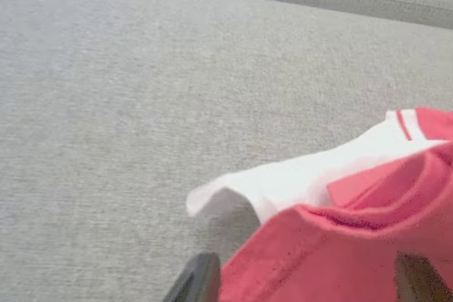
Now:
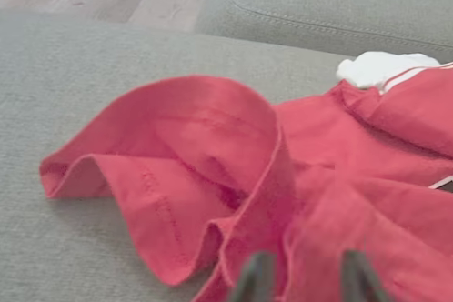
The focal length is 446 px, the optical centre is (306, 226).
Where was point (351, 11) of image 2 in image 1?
out of view
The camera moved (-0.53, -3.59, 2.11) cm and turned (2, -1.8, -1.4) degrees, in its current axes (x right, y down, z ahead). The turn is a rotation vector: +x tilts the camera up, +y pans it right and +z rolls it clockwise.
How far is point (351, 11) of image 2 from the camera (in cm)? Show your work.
Match in image 1: out of view, so can't triangulate
Estimated depth ≈ 52.3 cm
